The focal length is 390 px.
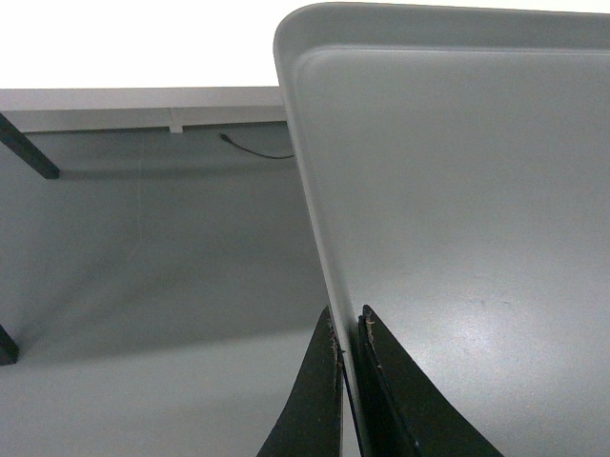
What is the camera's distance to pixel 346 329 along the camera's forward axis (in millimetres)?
90

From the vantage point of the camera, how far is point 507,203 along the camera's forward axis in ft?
0.441

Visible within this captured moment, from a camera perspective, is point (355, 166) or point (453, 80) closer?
point (355, 166)

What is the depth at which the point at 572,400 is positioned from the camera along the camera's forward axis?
0.101 metres

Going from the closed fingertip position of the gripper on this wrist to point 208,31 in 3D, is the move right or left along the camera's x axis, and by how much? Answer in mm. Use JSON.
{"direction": "left", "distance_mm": 105}

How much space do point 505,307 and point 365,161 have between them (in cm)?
6.6

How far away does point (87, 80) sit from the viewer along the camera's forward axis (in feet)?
1.000

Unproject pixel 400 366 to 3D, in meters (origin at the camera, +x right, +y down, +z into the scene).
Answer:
(0.018, 0.025, 0.075)

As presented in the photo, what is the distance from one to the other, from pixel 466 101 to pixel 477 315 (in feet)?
0.332

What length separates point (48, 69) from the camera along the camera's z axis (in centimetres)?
30.7

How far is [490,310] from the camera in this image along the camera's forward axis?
11.1 centimetres

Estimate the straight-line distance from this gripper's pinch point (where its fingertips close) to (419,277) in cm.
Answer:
2.9

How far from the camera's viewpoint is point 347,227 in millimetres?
120

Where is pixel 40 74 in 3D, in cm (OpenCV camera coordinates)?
(-21.2, -12.7, 30.3)

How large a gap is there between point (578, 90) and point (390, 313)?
162 millimetres

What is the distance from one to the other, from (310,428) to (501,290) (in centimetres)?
8.0

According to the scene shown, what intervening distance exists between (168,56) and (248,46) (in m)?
0.072

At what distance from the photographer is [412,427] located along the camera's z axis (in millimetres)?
62

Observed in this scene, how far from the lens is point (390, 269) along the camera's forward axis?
0.114 m

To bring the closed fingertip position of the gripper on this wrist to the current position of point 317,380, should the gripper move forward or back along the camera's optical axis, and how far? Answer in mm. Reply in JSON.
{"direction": "back", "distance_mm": 29}

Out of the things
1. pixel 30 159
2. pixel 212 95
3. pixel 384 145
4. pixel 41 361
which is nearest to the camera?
pixel 384 145

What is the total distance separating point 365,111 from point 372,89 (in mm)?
15

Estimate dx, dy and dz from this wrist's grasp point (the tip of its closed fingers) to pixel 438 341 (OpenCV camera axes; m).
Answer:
(0.026, 0.006, 0.004)

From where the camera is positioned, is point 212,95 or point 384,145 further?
point 212,95

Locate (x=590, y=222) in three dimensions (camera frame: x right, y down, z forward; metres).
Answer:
(0.099, -0.005, 0.135)

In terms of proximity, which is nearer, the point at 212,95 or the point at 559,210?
the point at 559,210

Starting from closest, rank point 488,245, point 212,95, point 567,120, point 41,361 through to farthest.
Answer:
point 488,245 → point 567,120 → point 212,95 → point 41,361
